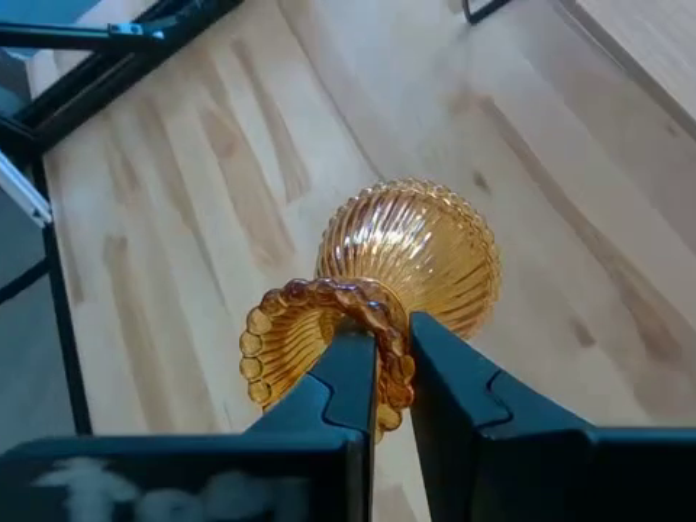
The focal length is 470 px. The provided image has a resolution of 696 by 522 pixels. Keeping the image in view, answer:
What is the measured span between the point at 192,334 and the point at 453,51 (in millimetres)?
372

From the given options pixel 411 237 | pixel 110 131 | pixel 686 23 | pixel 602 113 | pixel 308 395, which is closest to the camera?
pixel 308 395

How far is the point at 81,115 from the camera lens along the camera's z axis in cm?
62.3

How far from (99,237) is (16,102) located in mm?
253

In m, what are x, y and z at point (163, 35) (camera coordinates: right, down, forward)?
(-0.224, -0.274, 0.570)

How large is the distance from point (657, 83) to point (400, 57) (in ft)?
0.932

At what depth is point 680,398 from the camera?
306 millimetres

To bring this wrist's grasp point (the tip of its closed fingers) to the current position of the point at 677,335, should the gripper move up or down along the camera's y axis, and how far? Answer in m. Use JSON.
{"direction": "down", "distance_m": 0.033}

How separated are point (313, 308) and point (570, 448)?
7.2 cm

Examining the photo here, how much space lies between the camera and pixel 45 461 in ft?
0.112

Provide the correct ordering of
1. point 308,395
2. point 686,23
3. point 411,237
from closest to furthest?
1. point 308,395
2. point 411,237
3. point 686,23

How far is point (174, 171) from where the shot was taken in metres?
0.537

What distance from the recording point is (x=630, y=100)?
0.370 m

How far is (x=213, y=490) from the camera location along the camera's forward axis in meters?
0.035

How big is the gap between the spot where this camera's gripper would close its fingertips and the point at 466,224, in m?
0.047

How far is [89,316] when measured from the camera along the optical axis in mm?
526

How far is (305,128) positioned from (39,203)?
0.368 meters

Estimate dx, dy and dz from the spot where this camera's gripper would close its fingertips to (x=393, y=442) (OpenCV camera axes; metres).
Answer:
(0.024, 0.124, 0.259)

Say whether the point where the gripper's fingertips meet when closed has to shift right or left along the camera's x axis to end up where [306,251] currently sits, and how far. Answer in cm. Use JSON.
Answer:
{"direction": "left", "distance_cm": 5.0}

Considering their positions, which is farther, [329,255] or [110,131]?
[110,131]

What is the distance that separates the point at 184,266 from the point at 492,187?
0.315m

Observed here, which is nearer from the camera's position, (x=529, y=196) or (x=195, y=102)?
(x=529, y=196)

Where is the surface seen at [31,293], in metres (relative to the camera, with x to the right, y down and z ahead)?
(-1.216, 0.125, 1.809)

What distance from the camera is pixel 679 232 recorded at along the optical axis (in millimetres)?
332

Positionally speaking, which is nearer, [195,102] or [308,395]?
[308,395]

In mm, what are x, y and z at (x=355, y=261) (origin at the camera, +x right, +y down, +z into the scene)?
(2, 0, 126)

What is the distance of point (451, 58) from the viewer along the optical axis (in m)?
0.442
